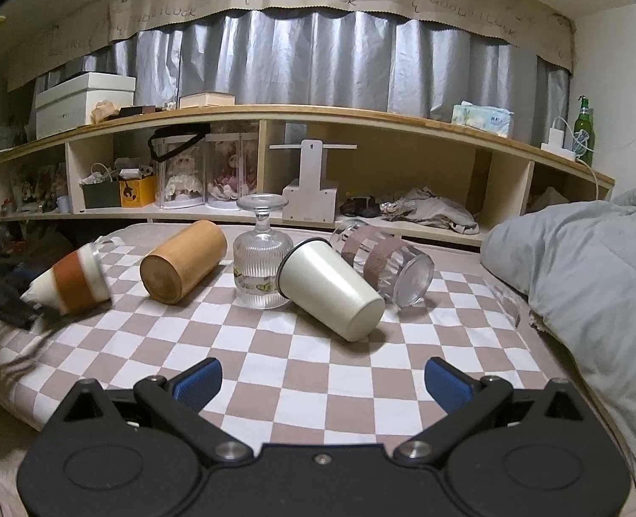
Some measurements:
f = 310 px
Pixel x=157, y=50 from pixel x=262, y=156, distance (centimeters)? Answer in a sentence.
The straight-line distance between pixel x=157, y=50 and pixel x=262, y=156 is 74.4 centimeters.
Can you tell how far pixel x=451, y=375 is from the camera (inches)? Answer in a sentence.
Seen from the camera, pixel x=451, y=375 lies at a depth of 4.0 inches.
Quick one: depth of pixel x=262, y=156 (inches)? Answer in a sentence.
From the viewpoint of this photo, pixel x=262, y=156 is 28.5 inches away.
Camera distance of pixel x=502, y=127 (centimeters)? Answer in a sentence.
The camera sees pixel x=502, y=127 at a depth of 69.9 centimeters.
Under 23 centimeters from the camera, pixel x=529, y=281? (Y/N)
N
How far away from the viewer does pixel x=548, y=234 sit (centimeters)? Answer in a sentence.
In camera coordinates, pixel x=548, y=234 has a depth of 50.2 centimeters.
